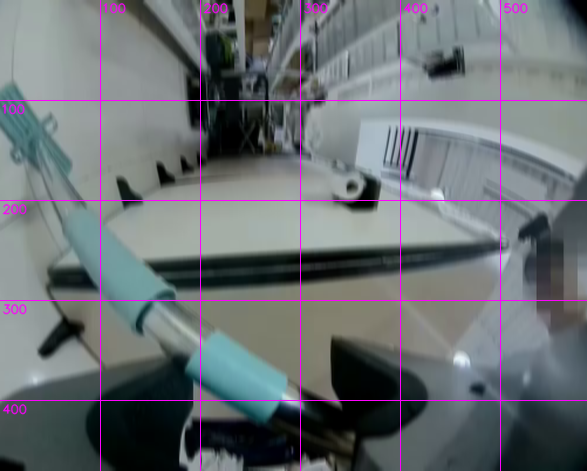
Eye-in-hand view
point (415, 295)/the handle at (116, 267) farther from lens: point (415, 295)
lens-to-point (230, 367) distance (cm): 7
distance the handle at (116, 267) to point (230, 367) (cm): 9
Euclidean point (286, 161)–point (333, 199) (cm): 152
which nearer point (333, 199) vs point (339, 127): point (333, 199)
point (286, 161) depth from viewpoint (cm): 205
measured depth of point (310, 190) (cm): 83
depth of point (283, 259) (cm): 36
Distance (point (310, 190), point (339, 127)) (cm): 349
